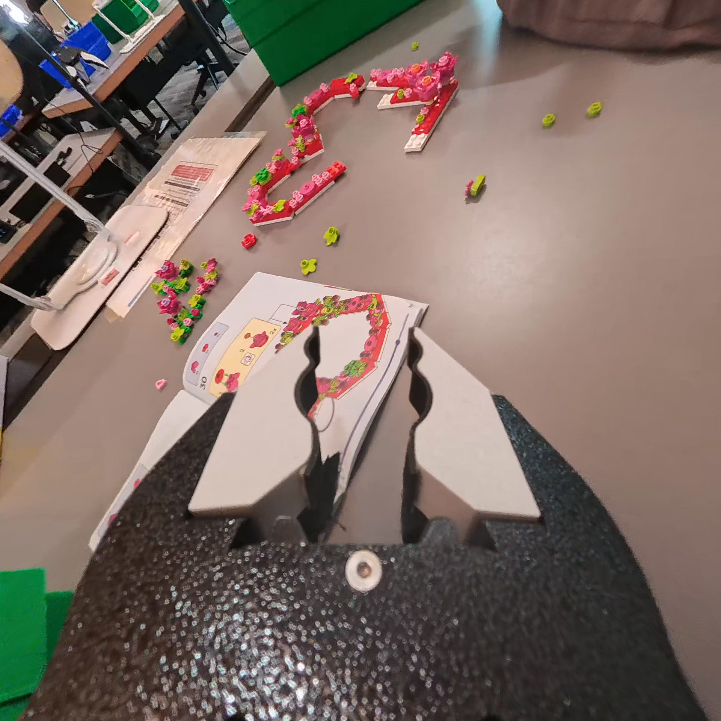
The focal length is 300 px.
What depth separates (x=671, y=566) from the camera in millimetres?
111

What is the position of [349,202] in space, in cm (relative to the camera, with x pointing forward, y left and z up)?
(27.2, 1.0, 14.2)

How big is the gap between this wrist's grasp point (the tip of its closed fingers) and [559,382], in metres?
0.10

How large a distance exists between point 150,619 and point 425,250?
0.728 feet

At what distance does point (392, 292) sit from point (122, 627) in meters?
0.20

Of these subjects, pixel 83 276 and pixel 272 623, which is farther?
pixel 83 276

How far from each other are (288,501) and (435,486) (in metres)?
0.03

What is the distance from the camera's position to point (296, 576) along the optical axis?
49mm

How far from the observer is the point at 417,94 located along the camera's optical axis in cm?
28.4

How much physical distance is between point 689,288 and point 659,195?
0.06 m

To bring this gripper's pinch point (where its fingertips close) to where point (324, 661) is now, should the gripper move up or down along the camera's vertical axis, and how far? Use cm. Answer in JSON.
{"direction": "down", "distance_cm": 5.6}

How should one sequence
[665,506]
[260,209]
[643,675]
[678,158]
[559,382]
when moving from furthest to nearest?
[260,209], [678,158], [559,382], [665,506], [643,675]

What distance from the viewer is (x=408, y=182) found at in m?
0.25

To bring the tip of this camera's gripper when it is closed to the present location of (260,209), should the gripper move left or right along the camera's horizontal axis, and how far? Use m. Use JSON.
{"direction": "left", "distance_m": 0.100}

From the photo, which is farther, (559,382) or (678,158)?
(678,158)

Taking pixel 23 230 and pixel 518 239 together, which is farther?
pixel 23 230

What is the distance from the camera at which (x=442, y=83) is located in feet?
0.88

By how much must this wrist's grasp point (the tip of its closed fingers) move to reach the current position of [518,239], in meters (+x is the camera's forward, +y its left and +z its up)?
(0.039, -0.100, 0.061)

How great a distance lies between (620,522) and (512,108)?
0.29 meters

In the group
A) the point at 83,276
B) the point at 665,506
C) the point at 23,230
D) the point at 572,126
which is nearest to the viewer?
the point at 665,506

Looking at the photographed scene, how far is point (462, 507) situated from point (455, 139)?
29.1 centimetres

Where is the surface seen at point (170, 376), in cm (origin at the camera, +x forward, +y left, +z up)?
(27.1, 17.0, -1.4)

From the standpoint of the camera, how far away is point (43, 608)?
180 mm

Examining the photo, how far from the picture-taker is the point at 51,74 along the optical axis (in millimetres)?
1441

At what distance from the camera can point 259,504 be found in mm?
63

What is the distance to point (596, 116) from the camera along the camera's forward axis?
0.21 m

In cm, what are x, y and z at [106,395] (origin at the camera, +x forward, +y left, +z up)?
(29.6, 24.8, -3.4)
